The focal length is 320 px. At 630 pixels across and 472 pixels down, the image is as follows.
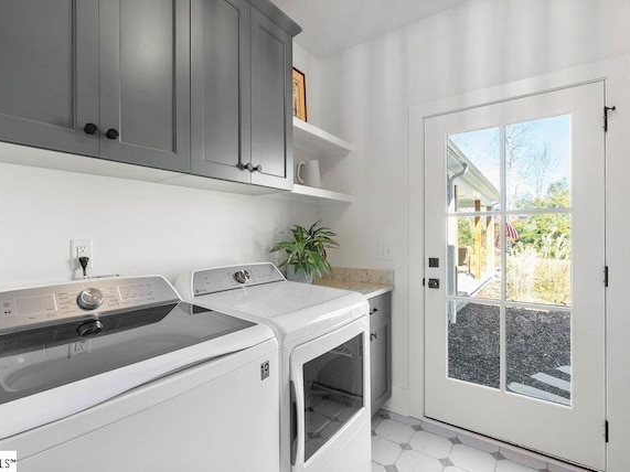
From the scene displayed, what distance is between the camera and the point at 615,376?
5.26 feet

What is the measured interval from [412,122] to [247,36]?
1.19 metres

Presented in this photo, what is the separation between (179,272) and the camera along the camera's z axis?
1.58 m

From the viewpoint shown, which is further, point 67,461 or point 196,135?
point 196,135

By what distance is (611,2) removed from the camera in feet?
5.33

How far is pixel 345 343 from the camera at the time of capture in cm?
139

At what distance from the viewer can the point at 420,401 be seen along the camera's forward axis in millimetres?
2122

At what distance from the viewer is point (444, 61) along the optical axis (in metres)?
2.08

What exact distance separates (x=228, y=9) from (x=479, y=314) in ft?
6.98

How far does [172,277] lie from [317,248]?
35.8 inches

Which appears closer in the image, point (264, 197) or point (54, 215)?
point (54, 215)

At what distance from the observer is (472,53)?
199cm

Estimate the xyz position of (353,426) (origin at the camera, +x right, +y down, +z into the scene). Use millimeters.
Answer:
(170, 852, 1424)

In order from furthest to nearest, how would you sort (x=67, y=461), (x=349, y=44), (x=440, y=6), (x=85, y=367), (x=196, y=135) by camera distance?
1. (x=349, y=44)
2. (x=440, y=6)
3. (x=196, y=135)
4. (x=85, y=367)
5. (x=67, y=461)

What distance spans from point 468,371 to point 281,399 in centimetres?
147

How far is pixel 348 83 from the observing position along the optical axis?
2461 millimetres

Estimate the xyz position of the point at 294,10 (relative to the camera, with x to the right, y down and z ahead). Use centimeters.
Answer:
(-14, -145, 203)

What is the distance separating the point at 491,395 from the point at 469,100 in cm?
177

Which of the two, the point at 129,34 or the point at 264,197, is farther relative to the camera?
the point at 264,197

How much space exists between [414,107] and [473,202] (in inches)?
29.5

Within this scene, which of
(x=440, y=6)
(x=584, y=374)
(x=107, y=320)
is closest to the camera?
(x=107, y=320)

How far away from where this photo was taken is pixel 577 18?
1705mm

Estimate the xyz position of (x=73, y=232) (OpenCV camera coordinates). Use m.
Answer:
(-0.96, -0.02, 1.22)
